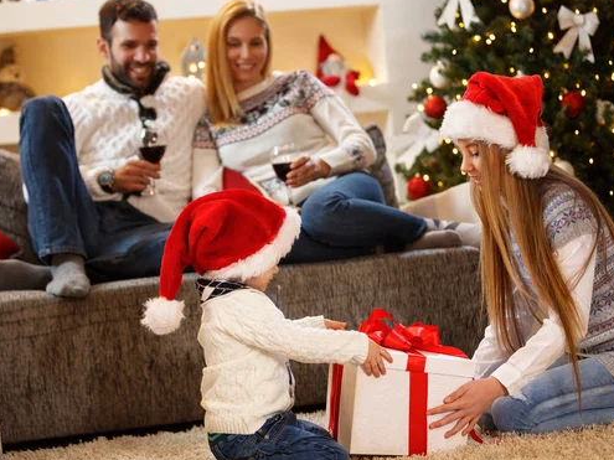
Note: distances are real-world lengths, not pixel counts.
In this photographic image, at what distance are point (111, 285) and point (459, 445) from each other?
108cm

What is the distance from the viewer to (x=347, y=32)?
497 centimetres

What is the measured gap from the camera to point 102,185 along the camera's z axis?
283 cm

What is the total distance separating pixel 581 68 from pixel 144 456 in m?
2.58

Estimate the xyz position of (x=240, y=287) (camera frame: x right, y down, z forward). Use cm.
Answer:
(-13, 11, 184)

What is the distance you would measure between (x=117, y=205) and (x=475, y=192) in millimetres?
1236

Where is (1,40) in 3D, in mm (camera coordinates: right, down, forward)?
(-1546, -961, 4851)

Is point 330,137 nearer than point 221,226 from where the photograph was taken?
No

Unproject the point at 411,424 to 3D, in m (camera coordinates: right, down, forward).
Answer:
(0.21, 0.39, 1.88)

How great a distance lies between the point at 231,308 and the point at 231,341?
0.06 metres

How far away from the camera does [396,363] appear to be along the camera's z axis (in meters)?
1.86

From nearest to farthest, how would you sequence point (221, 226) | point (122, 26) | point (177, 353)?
1. point (221, 226)
2. point (177, 353)
3. point (122, 26)

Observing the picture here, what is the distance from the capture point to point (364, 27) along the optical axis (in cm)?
495

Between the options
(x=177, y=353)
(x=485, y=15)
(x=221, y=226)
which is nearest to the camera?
(x=221, y=226)

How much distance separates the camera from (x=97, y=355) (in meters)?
2.49

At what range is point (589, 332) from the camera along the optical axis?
203cm

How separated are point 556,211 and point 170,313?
2.67 feet

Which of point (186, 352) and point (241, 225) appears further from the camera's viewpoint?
point (186, 352)

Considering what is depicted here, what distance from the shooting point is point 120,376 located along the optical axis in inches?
98.3

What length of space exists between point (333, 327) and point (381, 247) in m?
0.79

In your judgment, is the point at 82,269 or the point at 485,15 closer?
the point at 82,269

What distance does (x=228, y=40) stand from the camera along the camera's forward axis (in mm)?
3114

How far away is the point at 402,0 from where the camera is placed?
183 inches
